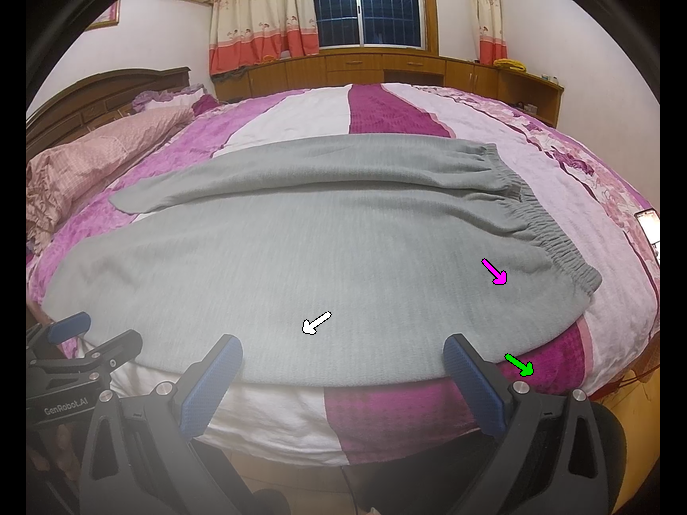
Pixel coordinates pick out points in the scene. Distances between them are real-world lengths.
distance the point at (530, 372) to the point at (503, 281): 0.064 m
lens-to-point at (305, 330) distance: 0.126 m
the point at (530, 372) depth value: 0.100 m
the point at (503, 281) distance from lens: 0.139 m
